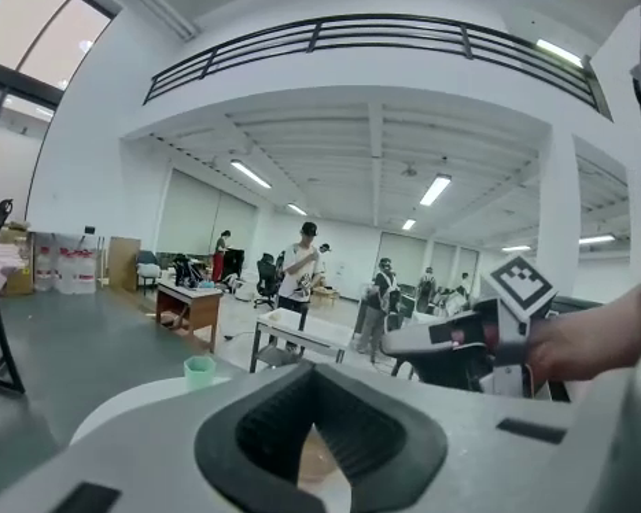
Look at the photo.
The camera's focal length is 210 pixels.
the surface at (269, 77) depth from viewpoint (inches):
61.5
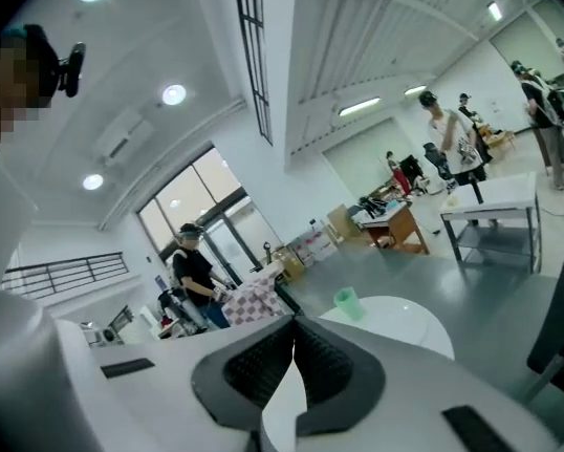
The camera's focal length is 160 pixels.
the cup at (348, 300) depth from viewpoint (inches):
15.6
